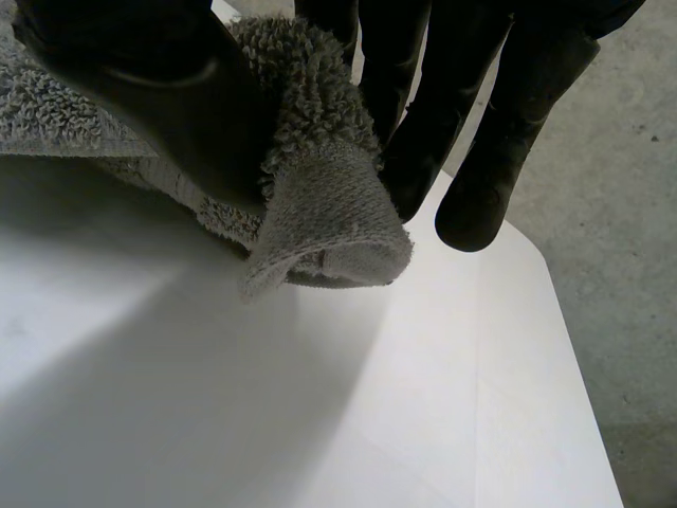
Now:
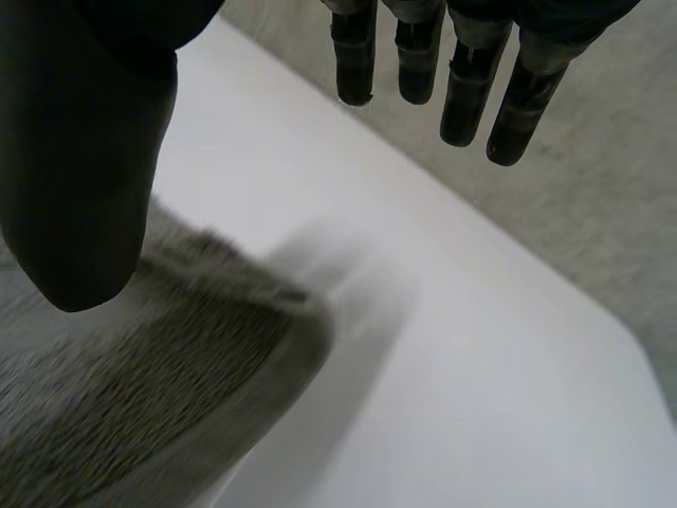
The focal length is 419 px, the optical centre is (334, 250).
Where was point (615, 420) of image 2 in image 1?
[513, 285]
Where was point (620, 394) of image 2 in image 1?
[520, 274]
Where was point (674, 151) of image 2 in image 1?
[563, 98]
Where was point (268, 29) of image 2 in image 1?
out of view
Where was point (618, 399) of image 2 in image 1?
[518, 276]
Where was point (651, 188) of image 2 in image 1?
[548, 128]
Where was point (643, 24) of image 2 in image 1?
out of view
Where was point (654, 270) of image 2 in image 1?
[552, 195]
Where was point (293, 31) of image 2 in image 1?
out of view
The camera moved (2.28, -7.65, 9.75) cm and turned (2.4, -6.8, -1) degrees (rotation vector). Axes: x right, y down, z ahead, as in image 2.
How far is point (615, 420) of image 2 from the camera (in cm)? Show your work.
Same point in image 1: (513, 285)
Lens distortion: small
Without the rotation = (513, 285) rotated by (-2.4, 6.8, 1) degrees = (575, 309)
Disparity in y = 309 - 420 = -111 px
Pixels from centre = 309 - 250 = 59 px
Depth = (focal length * move down - pixels from centre * move ahead) / disparity = (419 * (-7.65) - 59 * 9.75) / (-111) = (-3205.35 - 575.25) / (-111) = -3780.6 / (-111) = 34.1 cm
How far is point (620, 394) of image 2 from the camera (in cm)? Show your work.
Same point in image 1: (520, 274)
Lens distortion: small
Without the rotation = (520, 274) rotated by (-2.4, 6.8, 1) degrees = (583, 298)
Disparity in y = 298 - 394 = -96 px
Pixels from centre = 298 - 250 = 48 px
Depth = (focal length * move down - pixels from centre * move ahead) / disparity = (419 * (-7.65) - 48 * 9.75) / (-96) = (-3205.35 - 468) / (-96) = -3673.35 / (-96) = 38.3 cm
